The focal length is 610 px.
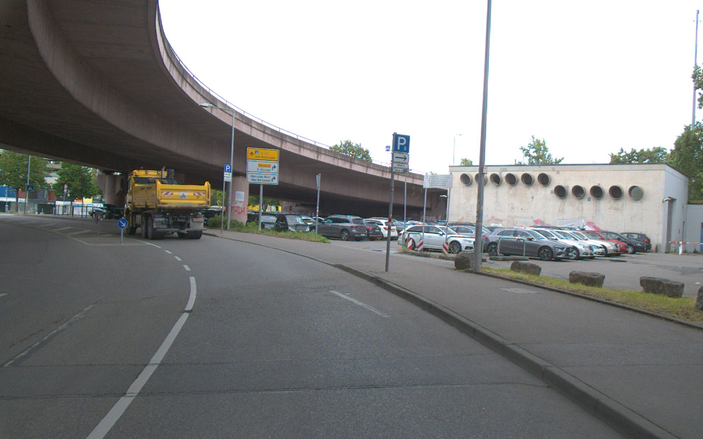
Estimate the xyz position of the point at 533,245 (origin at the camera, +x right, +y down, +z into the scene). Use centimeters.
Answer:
(886, 120, 2985)

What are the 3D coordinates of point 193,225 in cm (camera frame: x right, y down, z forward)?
(-755, 28, 2944)

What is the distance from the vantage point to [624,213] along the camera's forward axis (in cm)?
5026

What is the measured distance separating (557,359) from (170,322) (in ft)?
17.6

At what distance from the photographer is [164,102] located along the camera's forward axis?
126ft

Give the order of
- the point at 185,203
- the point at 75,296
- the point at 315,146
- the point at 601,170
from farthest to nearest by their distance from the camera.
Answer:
the point at 315,146, the point at 601,170, the point at 185,203, the point at 75,296

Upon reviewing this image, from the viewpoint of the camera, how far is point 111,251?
2316 centimetres

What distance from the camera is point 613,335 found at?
738cm

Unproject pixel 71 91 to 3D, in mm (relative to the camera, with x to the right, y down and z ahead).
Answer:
(-13308, -5806, 29305)

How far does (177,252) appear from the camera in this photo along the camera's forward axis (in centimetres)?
2293

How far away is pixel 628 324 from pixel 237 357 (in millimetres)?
5157

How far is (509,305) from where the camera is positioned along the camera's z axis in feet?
32.1

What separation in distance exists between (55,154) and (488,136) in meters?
49.7

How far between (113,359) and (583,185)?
2008 inches

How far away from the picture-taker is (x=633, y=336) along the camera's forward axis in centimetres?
734

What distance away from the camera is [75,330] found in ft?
27.2

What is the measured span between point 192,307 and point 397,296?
377 centimetres

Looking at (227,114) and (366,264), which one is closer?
(366,264)

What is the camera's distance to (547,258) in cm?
2939

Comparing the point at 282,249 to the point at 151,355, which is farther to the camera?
the point at 282,249

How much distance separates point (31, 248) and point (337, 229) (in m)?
22.4

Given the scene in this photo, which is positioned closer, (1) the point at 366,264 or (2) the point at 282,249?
(1) the point at 366,264

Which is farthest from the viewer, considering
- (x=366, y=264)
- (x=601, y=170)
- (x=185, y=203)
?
(x=601, y=170)
